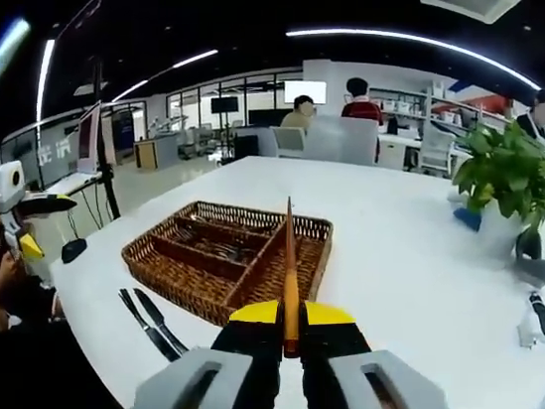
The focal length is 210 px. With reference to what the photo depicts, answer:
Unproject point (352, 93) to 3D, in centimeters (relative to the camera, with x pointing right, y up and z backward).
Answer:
(85.7, 122.2, -194.5)

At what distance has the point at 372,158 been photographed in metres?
1.060

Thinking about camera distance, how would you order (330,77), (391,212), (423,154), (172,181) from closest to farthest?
(391,212), (423,154), (172,181), (330,77)

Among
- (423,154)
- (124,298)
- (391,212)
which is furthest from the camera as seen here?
(423,154)

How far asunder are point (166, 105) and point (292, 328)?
7556 millimetres

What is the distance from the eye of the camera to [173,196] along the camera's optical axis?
2.364 feet

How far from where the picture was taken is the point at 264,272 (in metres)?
0.336

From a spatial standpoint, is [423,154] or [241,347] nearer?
[241,347]

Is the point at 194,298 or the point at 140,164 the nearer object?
the point at 194,298

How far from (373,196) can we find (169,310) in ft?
2.150

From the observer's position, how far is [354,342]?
0.198 feet

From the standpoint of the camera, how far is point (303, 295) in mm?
290

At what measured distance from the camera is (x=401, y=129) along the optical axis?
370.9 centimetres

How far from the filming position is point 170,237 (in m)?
0.437

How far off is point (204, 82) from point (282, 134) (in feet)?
15.805

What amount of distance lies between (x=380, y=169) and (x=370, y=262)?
2.546 ft

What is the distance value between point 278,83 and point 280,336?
6.005 metres

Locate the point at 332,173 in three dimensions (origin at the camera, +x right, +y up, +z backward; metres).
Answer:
(0.264, 0.141, -0.903)

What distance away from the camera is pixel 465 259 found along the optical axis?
0.988 ft

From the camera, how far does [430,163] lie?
7.131 feet

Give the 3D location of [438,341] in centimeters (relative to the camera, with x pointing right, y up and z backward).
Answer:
(22.2, -18.9, -17.0)

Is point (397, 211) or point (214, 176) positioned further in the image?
point (214, 176)

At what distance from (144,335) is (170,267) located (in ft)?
0.498
